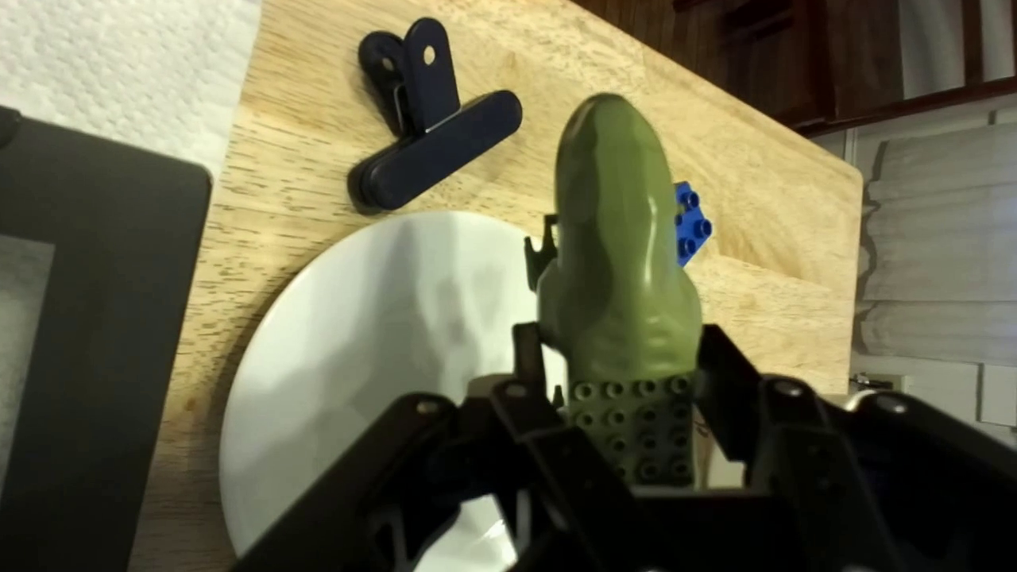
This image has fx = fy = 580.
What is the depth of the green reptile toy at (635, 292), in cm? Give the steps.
Actual span ≈ 4.0 cm
Endpoints: (538, 313), (691, 281)
Span in pixels = √((691 − 538)² + (313 − 281)²) = 156 px
Depth = focal length × actual span ÷ span in pixels = 580 × 4.0 ÷ 156 = 14.9 cm
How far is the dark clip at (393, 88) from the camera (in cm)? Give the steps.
Actual span ≈ 6.0 cm
Endpoints: (362, 40), (451, 174)
Span in pixels = √((451 − 362)² + (174 − 40)²) = 161 px
Depth = focal length × actual span ÷ span in pixels = 580 × 6.0 ÷ 161 = 21.6 cm
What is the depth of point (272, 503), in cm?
19.9
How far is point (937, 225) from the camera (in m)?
1.721
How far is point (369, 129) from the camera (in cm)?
22.8
